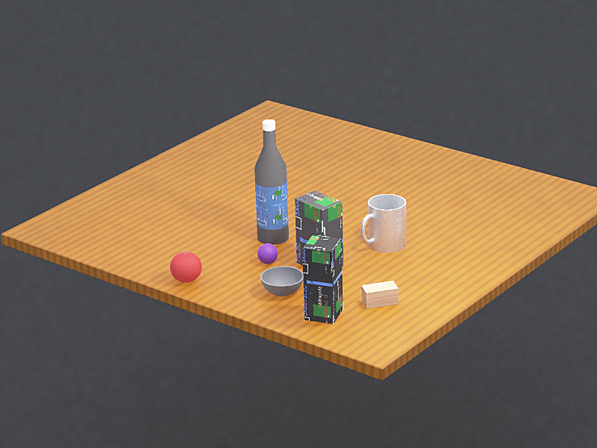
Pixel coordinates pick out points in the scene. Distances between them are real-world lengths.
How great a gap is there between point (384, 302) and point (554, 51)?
3995mm

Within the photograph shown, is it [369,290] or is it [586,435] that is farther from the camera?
[586,435]

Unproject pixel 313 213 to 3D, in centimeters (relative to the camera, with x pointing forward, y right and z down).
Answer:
(414.8, 3.3, -2.5)

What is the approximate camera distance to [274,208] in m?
4.30

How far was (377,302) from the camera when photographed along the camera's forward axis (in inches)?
159.04

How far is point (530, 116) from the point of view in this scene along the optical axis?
7.18 metres

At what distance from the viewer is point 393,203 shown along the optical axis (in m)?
4.32

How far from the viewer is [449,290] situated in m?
4.11

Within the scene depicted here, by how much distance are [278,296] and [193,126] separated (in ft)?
10.36

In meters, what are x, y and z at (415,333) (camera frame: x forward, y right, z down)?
(3.936, 0.253, 0.236)

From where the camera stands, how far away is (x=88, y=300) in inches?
231.94

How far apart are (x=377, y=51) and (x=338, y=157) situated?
3.15m

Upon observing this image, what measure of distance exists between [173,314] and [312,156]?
46.02 inches

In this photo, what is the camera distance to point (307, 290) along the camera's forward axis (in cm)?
396.7

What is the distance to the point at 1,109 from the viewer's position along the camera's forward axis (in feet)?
24.29

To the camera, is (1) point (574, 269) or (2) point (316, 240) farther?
(1) point (574, 269)

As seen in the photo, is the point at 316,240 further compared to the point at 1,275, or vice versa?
the point at 1,275

